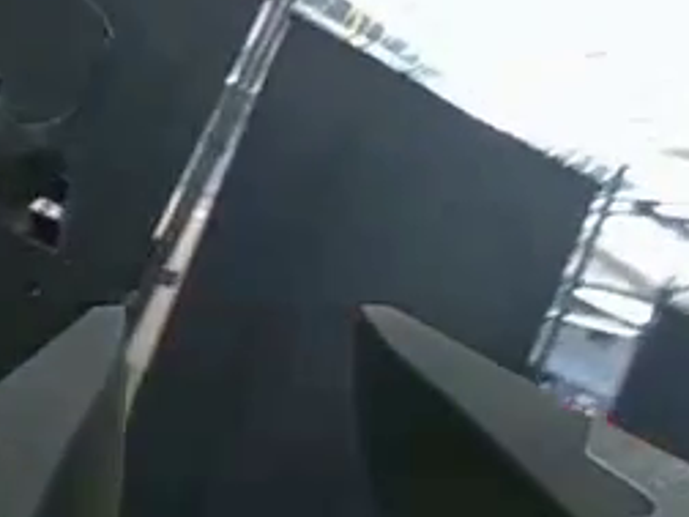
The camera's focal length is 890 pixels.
### Could you estimate how far the spot at pixel [433, 77] is from the camera (m)? Tell me briefly.
Maybe 1.96 m.

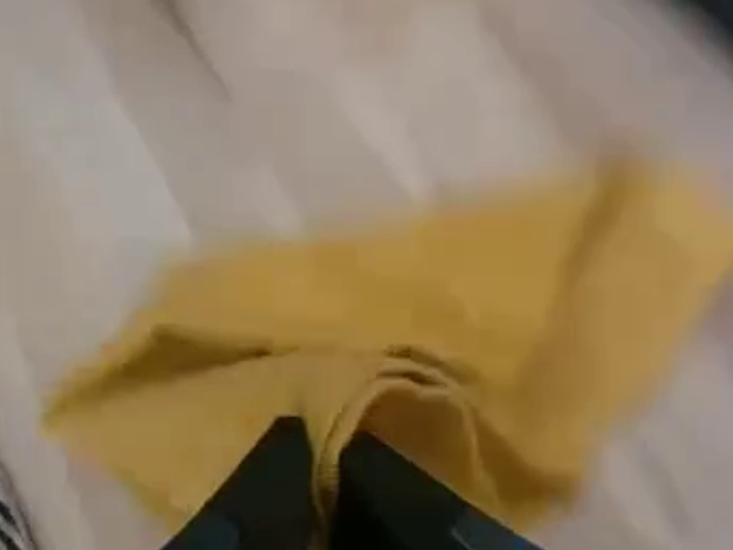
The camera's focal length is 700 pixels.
### Could you estimate how far the spot at pixel [39, 123] is from the camera (m)? Tell me briefly.
Maybe 0.33 m.

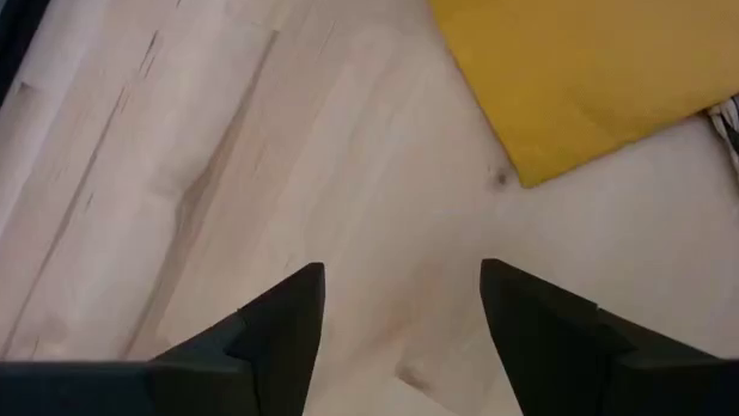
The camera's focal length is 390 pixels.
### Could you estimate how far the spot at pixel [66, 185] is from the camera (m)? Tell me briefly.
Maybe 0.24 m.

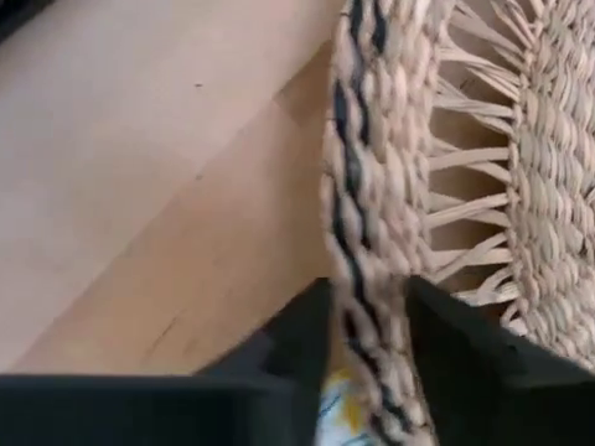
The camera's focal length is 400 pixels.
### Could you estimate how far the spot at pixel [464, 96] is from the camera (m)? Tell me briefly.
Maybe 0.12 m.

